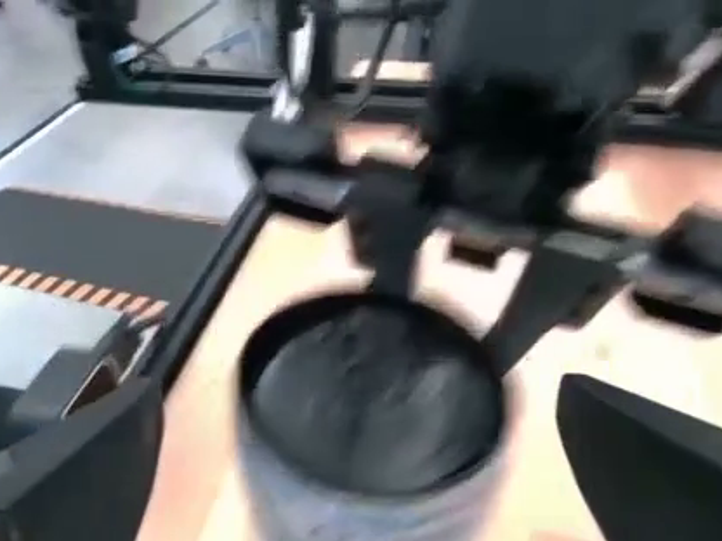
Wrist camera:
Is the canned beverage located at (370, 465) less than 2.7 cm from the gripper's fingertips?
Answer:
yes
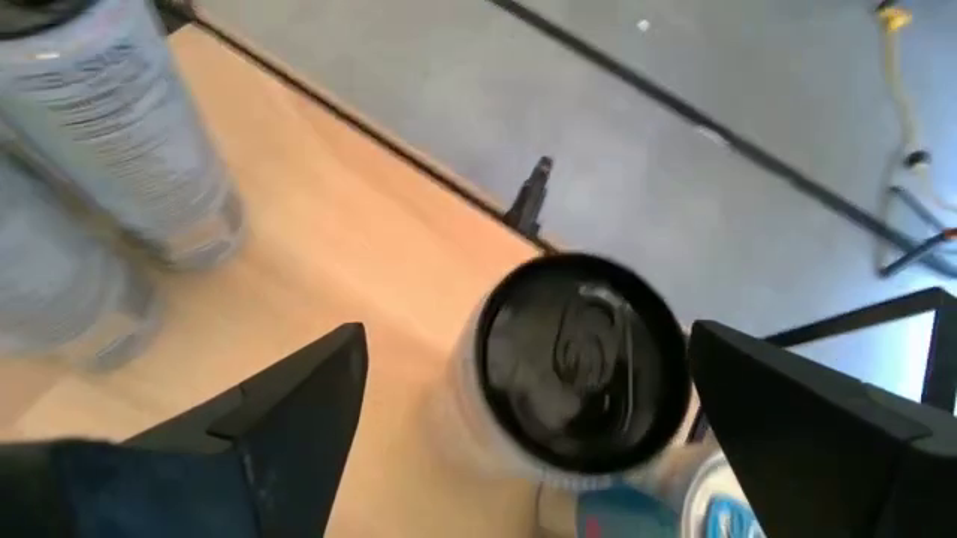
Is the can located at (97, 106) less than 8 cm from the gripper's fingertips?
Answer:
no
